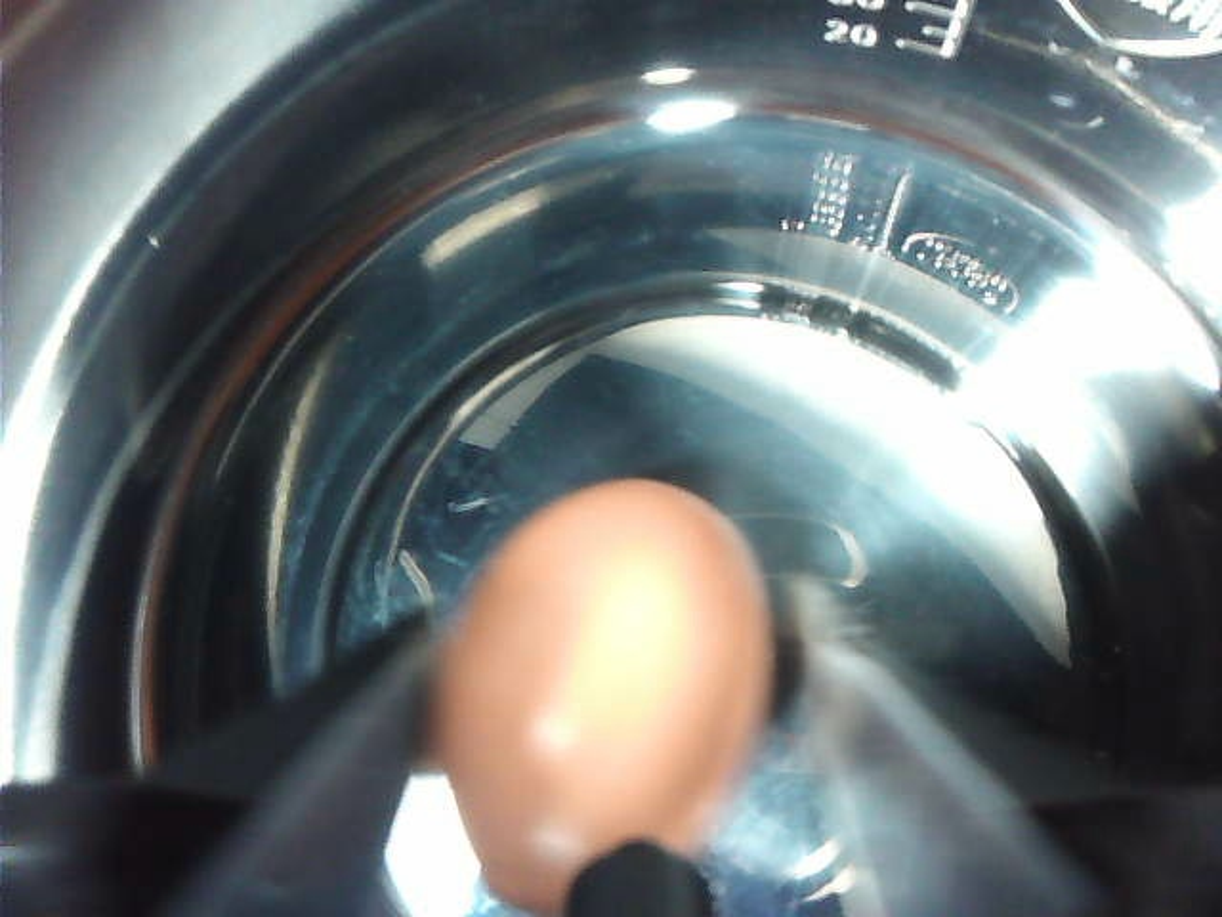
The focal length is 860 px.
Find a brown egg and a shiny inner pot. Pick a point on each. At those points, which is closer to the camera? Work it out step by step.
Brown egg: at (602, 652), depth ≈ 10.4 cm
Shiny inner pot: at (289, 287), depth ≈ 13.7 cm
Comparison: 10.4 < 13.7
Answer: brown egg
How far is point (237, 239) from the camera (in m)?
0.124
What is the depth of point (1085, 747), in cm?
8.9
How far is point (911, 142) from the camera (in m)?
0.126
